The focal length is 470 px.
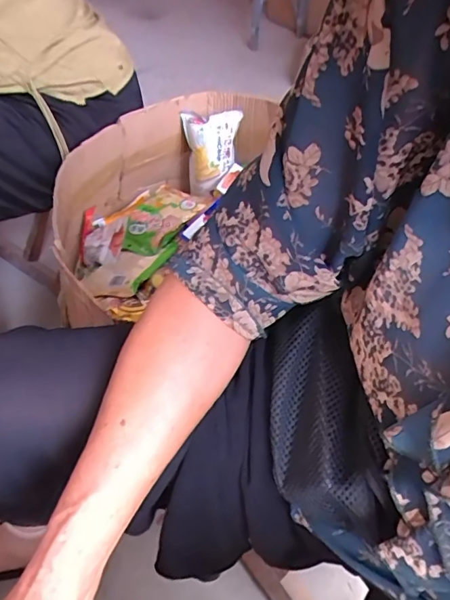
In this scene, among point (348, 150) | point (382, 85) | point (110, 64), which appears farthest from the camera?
point (110, 64)

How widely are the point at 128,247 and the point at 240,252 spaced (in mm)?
490

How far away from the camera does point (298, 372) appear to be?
0.36 metres

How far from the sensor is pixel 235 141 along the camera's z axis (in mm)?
846

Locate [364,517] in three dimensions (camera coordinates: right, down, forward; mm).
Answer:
(89, 139, 299)

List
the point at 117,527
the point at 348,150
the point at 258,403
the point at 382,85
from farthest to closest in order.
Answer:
the point at 258,403 → the point at 117,527 → the point at 348,150 → the point at 382,85

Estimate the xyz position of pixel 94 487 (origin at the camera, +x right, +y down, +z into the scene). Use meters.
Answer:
(-0.079, 0.113, 0.284)

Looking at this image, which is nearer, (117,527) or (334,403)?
(117,527)

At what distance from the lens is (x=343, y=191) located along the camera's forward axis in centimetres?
27.4

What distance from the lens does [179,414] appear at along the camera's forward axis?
0.31 m

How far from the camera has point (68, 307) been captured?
0.61 metres

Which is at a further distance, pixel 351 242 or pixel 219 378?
pixel 219 378

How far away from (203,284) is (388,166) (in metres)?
0.14

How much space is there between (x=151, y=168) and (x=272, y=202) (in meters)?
0.62

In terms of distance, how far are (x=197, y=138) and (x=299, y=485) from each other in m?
0.67

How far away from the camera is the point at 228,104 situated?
32.95 inches

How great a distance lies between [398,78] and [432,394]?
16.3cm

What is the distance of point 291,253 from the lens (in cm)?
29.5

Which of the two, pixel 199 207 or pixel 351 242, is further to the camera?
pixel 199 207

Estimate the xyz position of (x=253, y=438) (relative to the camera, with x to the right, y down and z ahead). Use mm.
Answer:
(22, 110, 372)

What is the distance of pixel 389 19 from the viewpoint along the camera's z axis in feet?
0.71

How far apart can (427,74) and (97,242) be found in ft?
2.00

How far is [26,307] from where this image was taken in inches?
42.32
